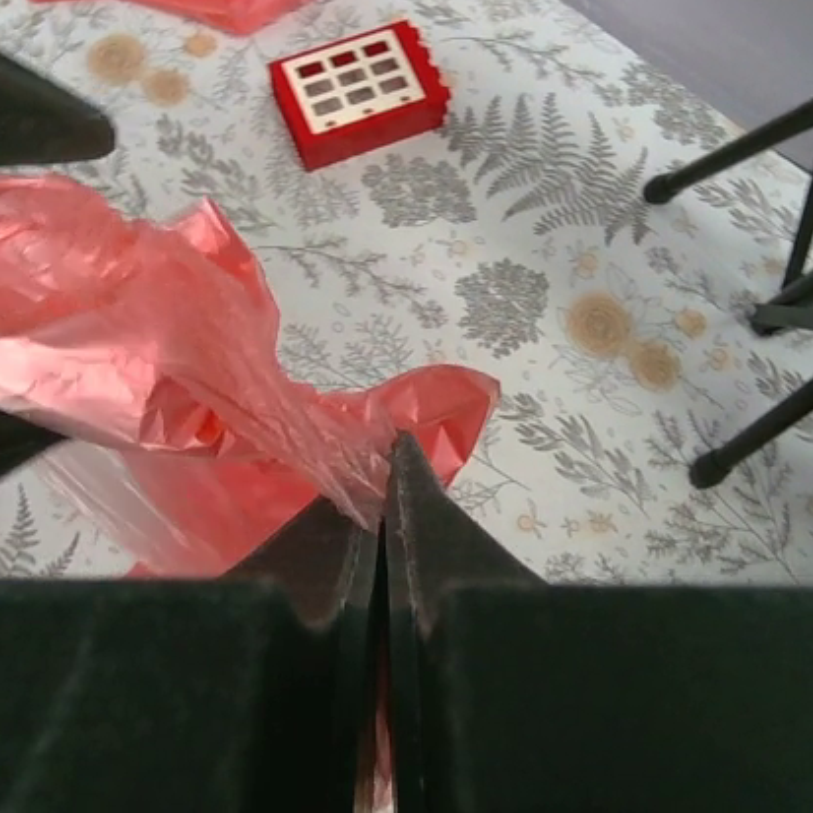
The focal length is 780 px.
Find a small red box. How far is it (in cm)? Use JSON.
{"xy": [363, 93], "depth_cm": 47.4}
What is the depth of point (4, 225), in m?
0.132
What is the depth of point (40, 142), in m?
0.191
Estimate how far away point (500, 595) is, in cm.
3.4
